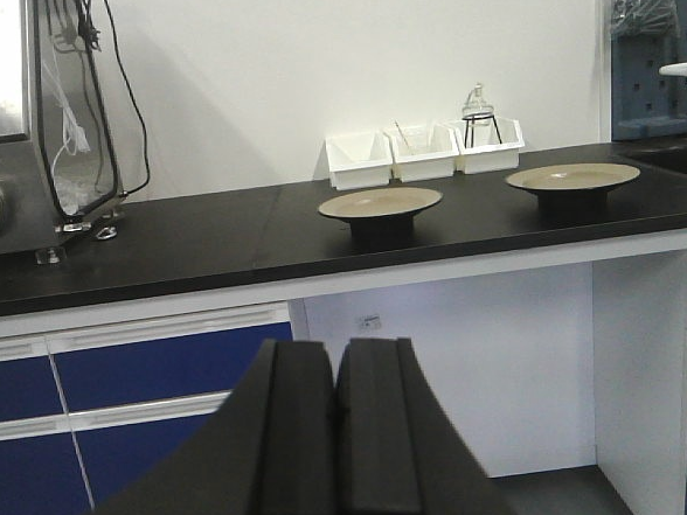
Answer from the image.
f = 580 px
| further back: pixel (x=506, y=401) or pixel (x=374, y=494) | pixel (x=506, y=401) |
| further back: pixel (x=635, y=47) or pixel (x=251, y=329) | pixel (x=635, y=47) |
| pixel (x=369, y=11) range from camera (m) | 1.49 |
| depth at pixel (x=277, y=157) (m) | 1.59 |
| pixel (x=555, y=157) range from camera (m) | 1.50 |
